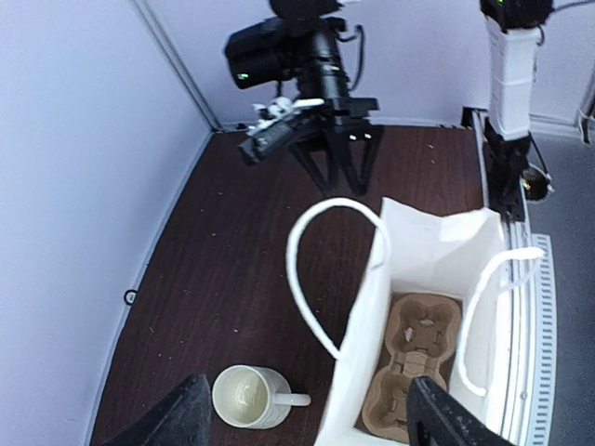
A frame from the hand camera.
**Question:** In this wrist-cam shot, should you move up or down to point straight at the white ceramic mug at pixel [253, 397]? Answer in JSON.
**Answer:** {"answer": "down"}

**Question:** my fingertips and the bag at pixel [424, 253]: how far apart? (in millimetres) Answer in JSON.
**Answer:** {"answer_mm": 244}

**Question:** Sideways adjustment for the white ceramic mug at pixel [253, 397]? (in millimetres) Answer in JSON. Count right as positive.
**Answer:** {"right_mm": -87}

